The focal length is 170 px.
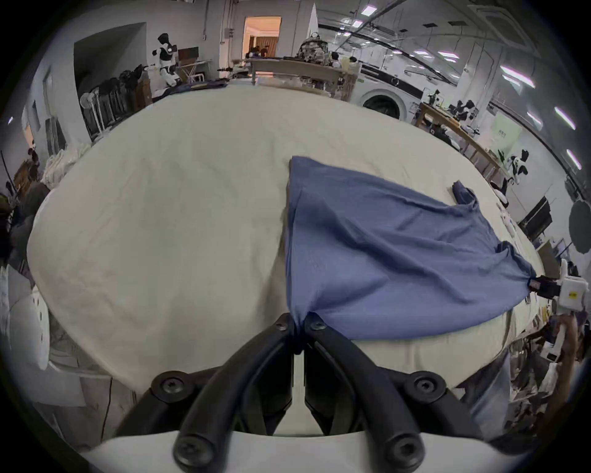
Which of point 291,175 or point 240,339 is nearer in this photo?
point 240,339

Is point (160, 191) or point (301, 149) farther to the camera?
point (301, 149)

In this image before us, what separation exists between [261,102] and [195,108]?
0.22 meters

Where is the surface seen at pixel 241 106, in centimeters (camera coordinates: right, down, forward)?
(-17.0, -40.5, 43.1)

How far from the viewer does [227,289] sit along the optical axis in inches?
6.57

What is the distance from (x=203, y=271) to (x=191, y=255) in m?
0.03

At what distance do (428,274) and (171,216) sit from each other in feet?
1.14

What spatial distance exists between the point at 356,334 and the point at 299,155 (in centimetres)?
29.8

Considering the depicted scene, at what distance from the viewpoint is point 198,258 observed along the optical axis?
0.18 m

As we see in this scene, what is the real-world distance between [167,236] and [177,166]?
140 mm

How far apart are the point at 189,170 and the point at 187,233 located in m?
0.12

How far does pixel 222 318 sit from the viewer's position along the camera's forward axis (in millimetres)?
150

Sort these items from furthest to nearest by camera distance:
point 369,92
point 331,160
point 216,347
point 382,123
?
point 369,92 > point 382,123 > point 331,160 > point 216,347

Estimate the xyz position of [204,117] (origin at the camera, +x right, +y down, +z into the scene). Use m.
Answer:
(-0.247, -0.322, 0.359)

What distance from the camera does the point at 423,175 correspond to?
362 mm

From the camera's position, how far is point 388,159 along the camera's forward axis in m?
0.37

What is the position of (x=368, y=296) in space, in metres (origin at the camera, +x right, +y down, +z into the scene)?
(0.077, 0.063, 0.169)

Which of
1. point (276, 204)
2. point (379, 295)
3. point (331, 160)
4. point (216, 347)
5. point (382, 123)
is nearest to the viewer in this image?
point (216, 347)

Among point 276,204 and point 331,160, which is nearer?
point 276,204

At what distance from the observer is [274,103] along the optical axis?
1.603 ft

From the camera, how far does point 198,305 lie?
0.15 metres

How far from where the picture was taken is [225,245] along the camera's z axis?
190 mm

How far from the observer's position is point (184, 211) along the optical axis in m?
0.20
